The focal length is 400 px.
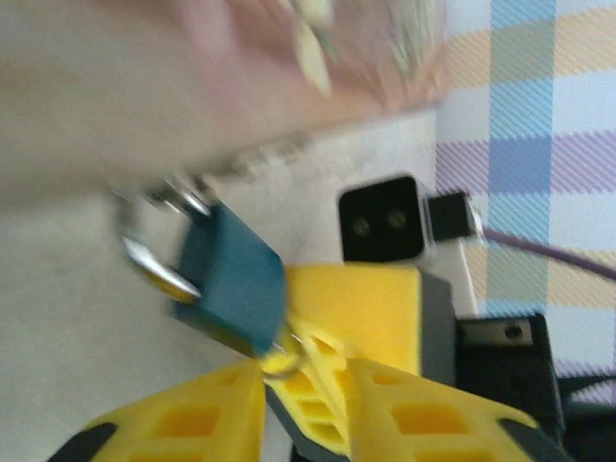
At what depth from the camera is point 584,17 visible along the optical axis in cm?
58.4

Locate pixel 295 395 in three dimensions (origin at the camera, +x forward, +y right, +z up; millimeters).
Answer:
(112, -3, -47)

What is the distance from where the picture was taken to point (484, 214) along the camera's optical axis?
0.665 m

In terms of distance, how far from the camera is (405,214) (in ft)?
0.596

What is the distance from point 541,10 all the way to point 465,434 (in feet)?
2.419

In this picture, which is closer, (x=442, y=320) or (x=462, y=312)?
(x=442, y=320)

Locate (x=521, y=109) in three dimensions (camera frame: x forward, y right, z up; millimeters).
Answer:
(629, 338, 193)

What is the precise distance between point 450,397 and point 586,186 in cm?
66.7

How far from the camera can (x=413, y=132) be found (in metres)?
0.486

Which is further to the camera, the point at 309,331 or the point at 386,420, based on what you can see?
the point at 309,331

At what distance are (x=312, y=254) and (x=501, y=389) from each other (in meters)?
0.133

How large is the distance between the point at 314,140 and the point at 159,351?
15.5cm

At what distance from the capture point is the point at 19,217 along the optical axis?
3.83 inches

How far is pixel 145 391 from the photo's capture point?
134mm

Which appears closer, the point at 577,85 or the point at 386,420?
the point at 386,420

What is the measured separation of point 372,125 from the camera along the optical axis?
34.4cm

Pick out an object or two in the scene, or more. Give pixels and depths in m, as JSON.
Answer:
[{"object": "padlock", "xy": [232, 279], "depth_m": 0.084}, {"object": "key", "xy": [279, 360], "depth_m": 0.104}]

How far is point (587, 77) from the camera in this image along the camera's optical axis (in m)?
0.588
